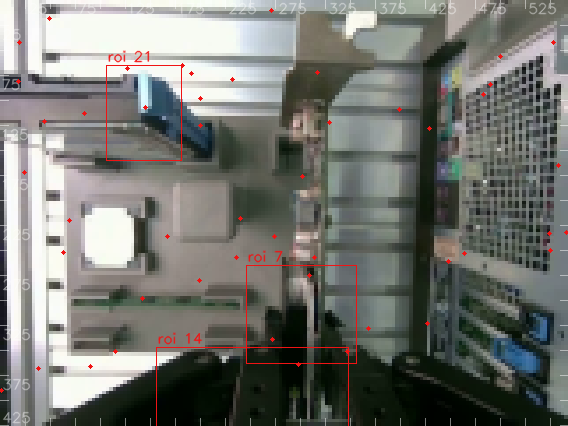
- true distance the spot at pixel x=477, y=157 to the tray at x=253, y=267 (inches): 7.6
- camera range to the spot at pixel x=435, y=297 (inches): 11.8
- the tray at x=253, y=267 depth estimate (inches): 12.1
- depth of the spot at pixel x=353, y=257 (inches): 12.4
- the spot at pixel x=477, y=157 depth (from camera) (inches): 9.4
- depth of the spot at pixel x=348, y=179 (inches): 12.2
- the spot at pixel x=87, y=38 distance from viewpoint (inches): 11.8
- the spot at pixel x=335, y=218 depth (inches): 12.3
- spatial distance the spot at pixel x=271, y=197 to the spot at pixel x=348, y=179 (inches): 2.8
